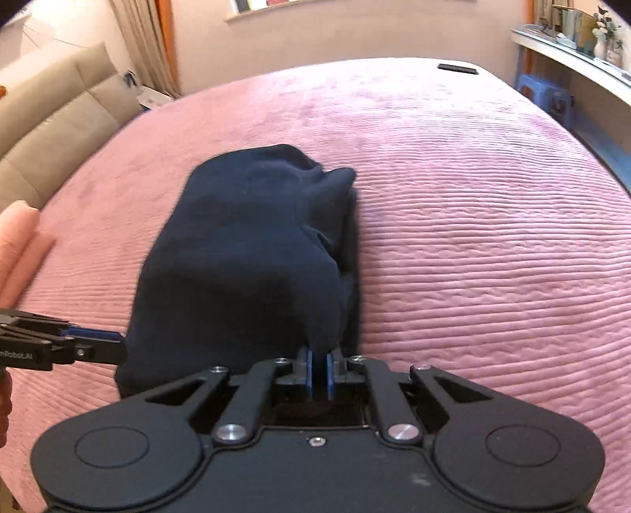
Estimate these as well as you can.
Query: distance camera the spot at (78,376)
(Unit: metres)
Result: 0.269 metres.
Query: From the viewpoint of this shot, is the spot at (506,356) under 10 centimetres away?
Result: No.
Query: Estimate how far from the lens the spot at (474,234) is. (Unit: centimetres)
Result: 30.9 centimetres.
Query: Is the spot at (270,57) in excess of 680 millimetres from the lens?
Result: Yes.
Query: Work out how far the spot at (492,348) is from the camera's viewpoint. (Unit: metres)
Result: 0.222 metres.
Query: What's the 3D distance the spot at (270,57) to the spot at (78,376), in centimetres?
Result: 197.2 centimetres.
